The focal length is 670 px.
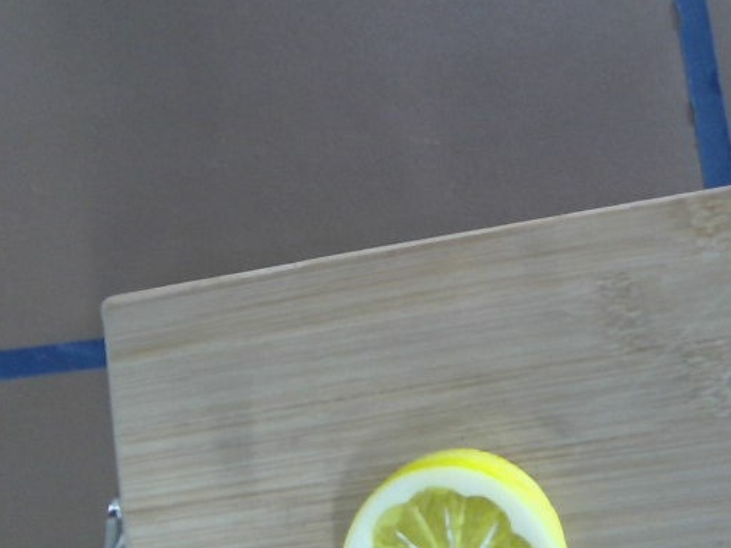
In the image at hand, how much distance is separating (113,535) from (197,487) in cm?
3.7

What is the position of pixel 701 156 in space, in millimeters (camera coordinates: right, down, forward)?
(107, -37, 207)

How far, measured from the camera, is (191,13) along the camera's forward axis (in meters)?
0.237

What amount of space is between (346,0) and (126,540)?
0.618 feet

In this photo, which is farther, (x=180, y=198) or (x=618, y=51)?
(x=180, y=198)

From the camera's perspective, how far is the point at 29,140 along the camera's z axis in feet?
0.799

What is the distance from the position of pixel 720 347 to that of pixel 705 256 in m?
0.027

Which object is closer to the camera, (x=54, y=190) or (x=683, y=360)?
(x=683, y=360)

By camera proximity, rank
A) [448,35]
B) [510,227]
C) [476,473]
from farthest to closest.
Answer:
[448,35] > [510,227] > [476,473]

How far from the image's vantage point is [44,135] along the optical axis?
243mm

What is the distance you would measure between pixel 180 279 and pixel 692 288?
0.535 feet

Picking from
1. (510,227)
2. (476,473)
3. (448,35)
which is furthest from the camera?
(448,35)

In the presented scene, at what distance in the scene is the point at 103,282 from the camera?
236 millimetres

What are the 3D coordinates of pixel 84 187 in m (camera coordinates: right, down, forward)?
(-0.098, -0.031, 0.239)

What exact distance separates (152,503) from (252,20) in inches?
6.39

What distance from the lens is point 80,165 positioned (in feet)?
0.787

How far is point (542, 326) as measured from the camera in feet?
0.644

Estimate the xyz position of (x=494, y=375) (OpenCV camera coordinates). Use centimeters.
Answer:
(3.8, 3.0, 19.8)

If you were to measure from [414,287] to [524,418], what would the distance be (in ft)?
0.165

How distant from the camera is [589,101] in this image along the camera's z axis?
0.213 metres

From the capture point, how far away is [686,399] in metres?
0.189

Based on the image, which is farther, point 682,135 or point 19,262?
point 19,262

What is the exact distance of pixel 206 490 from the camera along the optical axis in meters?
0.209
